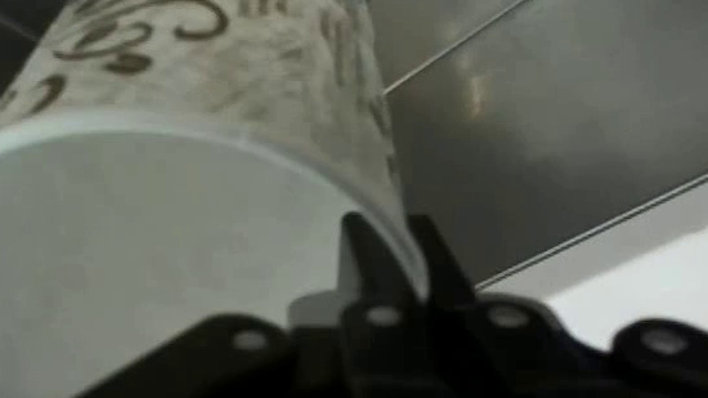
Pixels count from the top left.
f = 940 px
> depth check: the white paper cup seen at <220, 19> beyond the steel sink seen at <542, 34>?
no
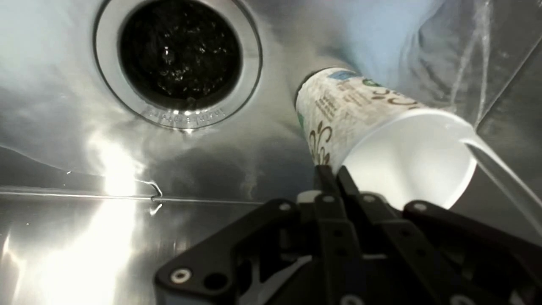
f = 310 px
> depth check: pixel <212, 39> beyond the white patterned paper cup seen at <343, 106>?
yes
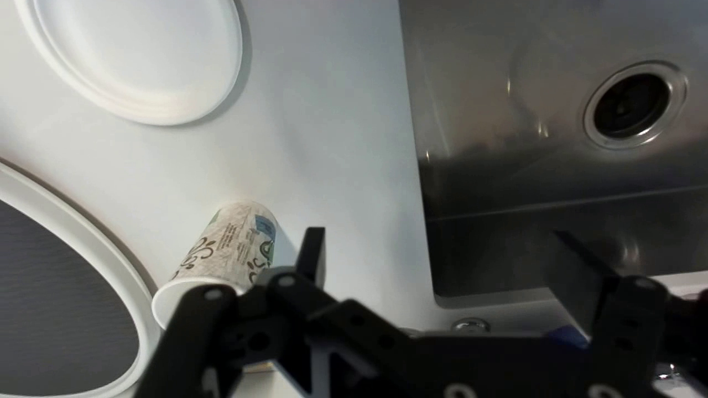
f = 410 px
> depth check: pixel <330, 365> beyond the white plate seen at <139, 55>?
no
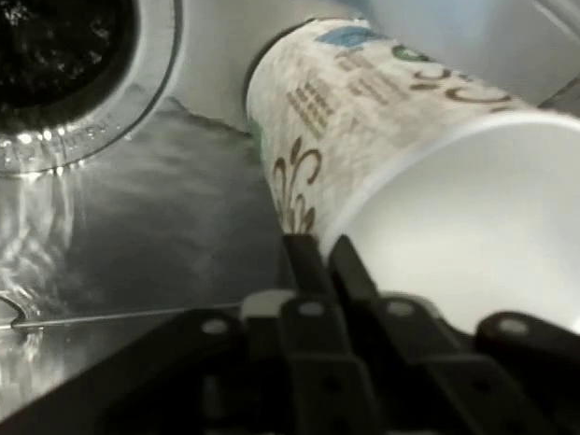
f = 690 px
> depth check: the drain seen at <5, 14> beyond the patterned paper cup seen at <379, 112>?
yes
